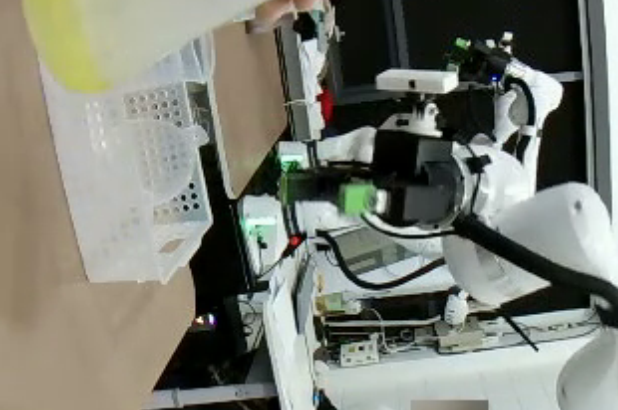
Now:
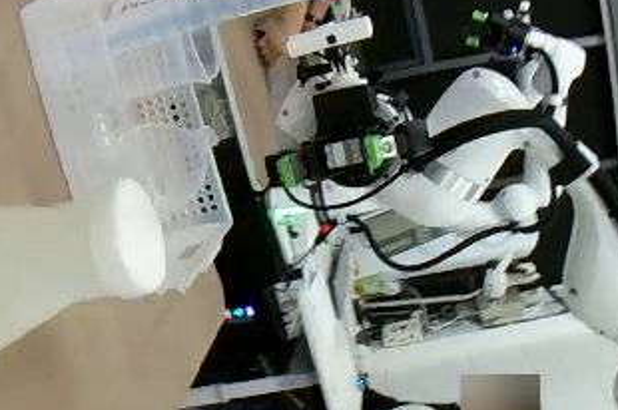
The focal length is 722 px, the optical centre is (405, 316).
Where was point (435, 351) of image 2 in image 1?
[391, 373]
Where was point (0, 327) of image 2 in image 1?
moved
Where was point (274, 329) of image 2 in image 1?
[234, 339]
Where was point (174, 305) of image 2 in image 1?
[150, 298]
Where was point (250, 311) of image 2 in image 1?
[211, 320]
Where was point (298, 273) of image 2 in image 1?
[263, 285]
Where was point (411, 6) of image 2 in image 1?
[394, 28]
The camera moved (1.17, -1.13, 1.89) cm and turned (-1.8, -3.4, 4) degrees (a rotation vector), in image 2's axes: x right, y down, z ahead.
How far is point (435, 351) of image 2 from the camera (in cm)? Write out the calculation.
Match in image 1: (391, 373)
Lens distortion: small
Corrected for the turn = (391, 373) rotated by (1.8, 3.4, -4) degrees = (437, 350)
Shift in x = 437 - 435 = 2 px, too small to triangulate
Depth: about 485.4 cm
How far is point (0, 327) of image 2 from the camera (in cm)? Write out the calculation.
Match in image 1: it moved, so can't triangulate
Depth: about 29.8 cm
